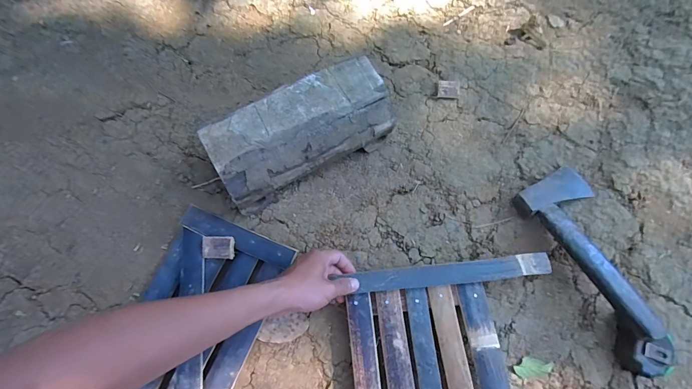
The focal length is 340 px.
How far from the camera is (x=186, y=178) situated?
1.956 feet

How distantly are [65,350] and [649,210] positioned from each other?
2.567ft

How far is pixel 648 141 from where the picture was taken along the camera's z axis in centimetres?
61.0

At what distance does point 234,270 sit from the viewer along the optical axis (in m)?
0.528

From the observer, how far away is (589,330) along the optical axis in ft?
1.675

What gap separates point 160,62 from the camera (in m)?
0.674

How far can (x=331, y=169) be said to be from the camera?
0.602 meters

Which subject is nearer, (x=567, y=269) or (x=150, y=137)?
(x=567, y=269)

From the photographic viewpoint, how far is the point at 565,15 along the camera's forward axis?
73.2 cm

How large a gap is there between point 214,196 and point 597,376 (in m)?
0.646

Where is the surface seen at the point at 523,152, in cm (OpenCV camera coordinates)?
(31.6, -7.4, 61.0)

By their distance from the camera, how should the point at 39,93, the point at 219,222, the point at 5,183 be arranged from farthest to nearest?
the point at 39,93 > the point at 5,183 > the point at 219,222

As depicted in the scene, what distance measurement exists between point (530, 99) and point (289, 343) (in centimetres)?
61.2

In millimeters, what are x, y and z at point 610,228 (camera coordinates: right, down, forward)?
(431, 56, 559)

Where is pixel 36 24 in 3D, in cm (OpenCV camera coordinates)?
(-62.6, -34.4, 69.3)

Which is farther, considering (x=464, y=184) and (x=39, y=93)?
(x=39, y=93)

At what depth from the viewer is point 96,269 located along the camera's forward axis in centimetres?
55.4

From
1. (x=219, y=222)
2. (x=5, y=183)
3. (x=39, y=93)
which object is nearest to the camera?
(x=219, y=222)

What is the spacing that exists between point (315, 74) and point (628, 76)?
1.996 ft

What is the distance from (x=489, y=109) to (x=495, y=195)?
17.9 centimetres

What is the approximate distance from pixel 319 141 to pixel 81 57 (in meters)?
0.535

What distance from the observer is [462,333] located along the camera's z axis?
0.492 m
